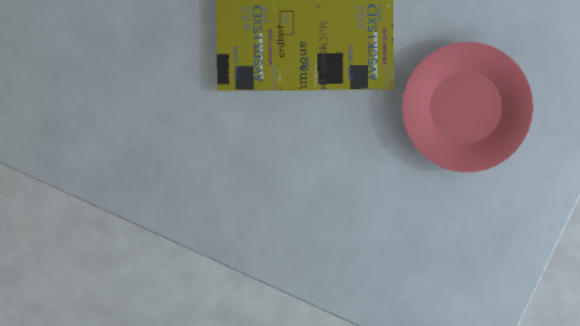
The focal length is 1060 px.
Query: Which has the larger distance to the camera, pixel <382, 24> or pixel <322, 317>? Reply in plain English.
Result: Pixel <322, 317>, it's more distant.
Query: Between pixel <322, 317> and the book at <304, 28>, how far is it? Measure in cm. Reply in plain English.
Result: Looks like 94.9 centimetres.
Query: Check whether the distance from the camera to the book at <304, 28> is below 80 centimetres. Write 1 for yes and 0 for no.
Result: 0
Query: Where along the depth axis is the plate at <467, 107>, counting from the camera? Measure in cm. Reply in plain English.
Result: 115.7 centimetres or so.
